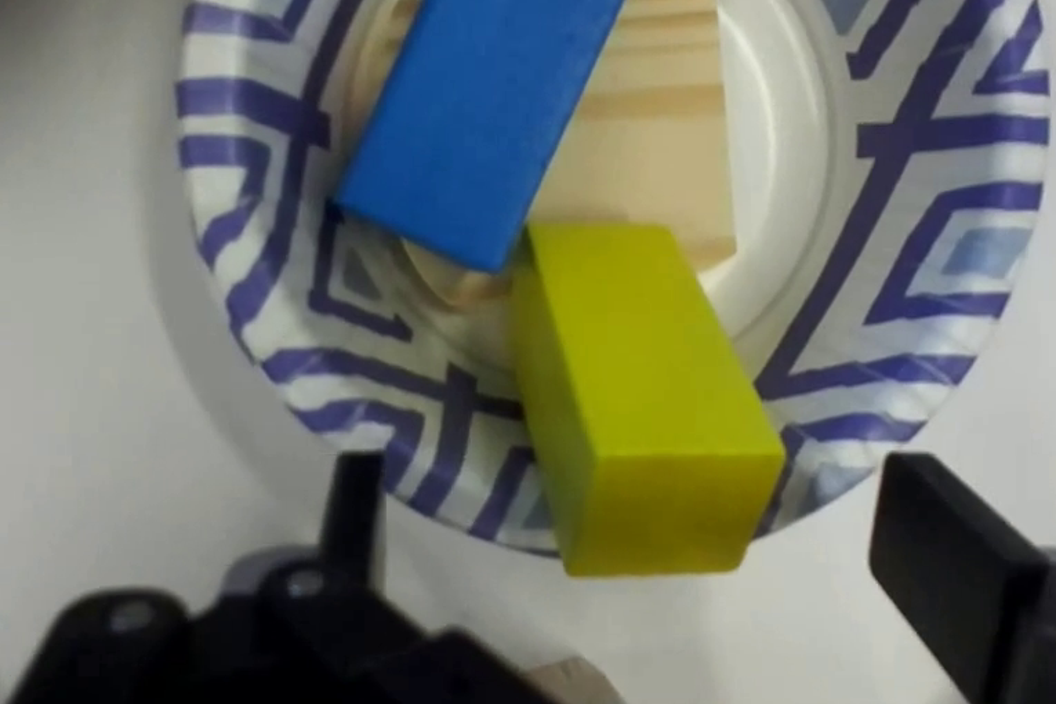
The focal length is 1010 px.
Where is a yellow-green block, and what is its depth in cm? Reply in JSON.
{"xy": [660, 456], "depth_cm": 14.1}
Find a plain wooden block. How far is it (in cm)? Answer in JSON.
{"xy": [642, 159], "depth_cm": 19.4}
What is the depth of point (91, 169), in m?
0.20
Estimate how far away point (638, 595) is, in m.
0.21
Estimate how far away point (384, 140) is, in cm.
16.0
